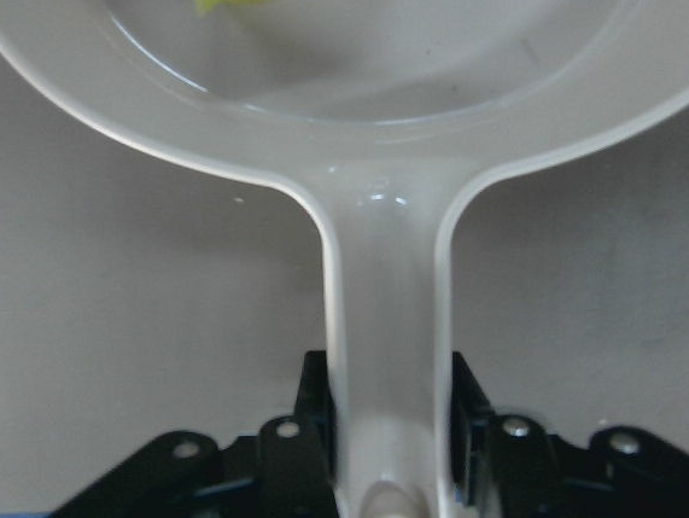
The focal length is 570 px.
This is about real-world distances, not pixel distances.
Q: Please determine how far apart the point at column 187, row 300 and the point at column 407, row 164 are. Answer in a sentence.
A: The point at column 407, row 164 lies at a distance from the point at column 187, row 300 of about 4.9 inches.
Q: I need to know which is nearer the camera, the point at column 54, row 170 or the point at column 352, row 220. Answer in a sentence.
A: When the point at column 54, row 170 and the point at column 352, row 220 are compared by distance to the camera, the closer is the point at column 352, row 220.
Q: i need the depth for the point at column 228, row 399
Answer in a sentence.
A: From the viewpoint of this photo, the point at column 228, row 399 is 9.6 inches away.
